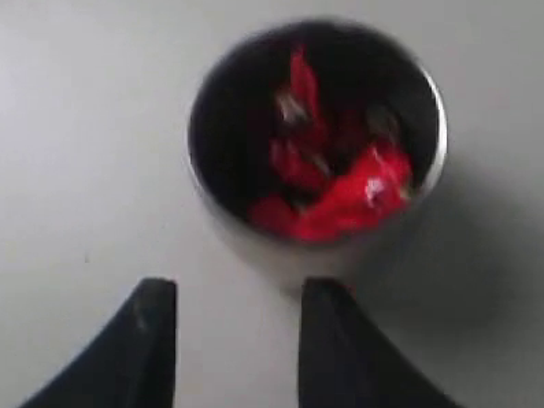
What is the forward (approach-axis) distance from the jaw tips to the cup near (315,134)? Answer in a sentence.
Depth-wise, along the approach, the cup near (315,134) lies in front of the fingers by 77 mm.
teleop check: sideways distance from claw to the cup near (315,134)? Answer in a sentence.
The TCP must translate sideways to align with the cup near (315,134), by 21 mm right.
